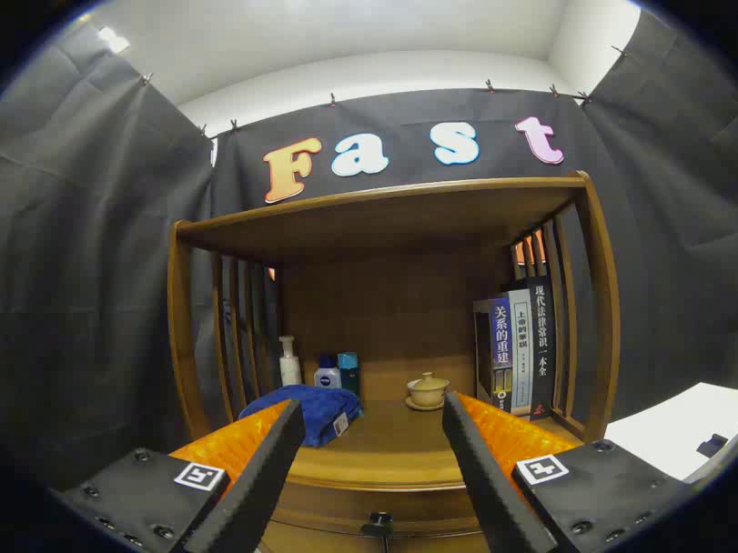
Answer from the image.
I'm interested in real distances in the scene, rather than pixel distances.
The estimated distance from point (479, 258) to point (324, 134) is 113.8 centimeters.
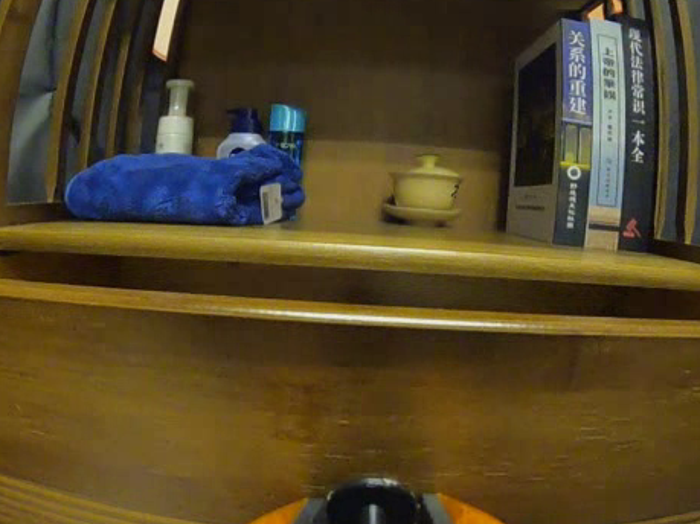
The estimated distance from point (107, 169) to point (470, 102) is 45.7 centimeters.
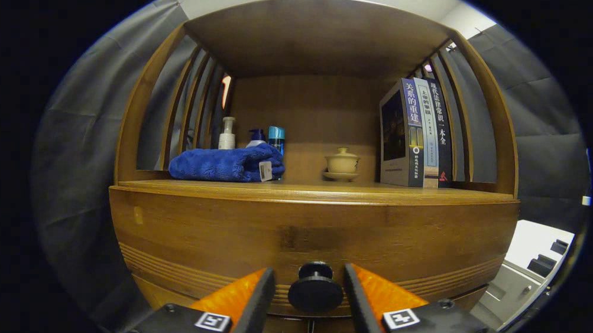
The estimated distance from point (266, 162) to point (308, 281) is 26.4 centimeters.
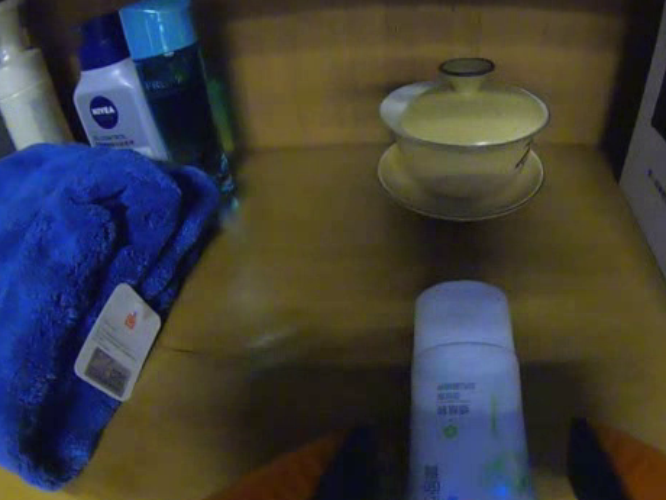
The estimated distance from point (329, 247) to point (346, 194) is 5.2 centimeters.
